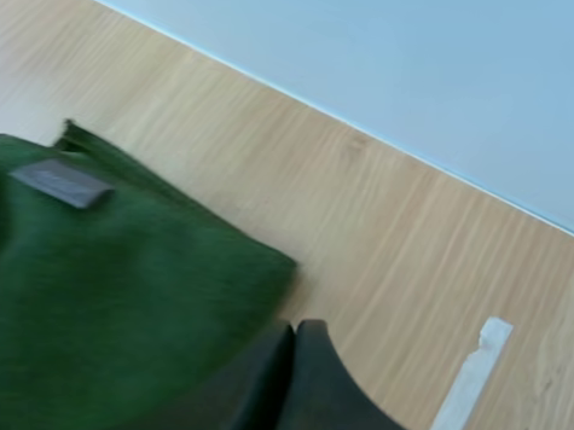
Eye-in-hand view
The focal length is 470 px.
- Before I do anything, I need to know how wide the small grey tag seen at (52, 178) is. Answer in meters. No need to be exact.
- 0.02 m.
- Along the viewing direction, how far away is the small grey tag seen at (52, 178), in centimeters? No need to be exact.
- 25 cm.
